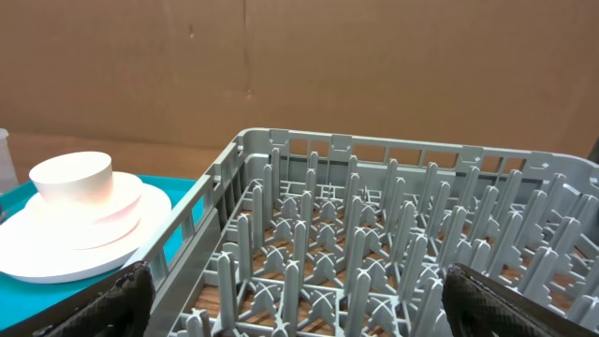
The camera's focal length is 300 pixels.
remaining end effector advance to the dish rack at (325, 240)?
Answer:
22.4 cm.
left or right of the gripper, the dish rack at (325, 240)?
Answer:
Right.
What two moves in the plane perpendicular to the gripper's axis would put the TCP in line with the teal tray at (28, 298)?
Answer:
Left: 26.0 cm / down: 16.5 cm.
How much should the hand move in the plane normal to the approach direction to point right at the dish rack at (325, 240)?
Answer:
Right: 3.3 cm / down: 15.9 cm.
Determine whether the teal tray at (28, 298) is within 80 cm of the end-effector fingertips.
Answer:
Yep.
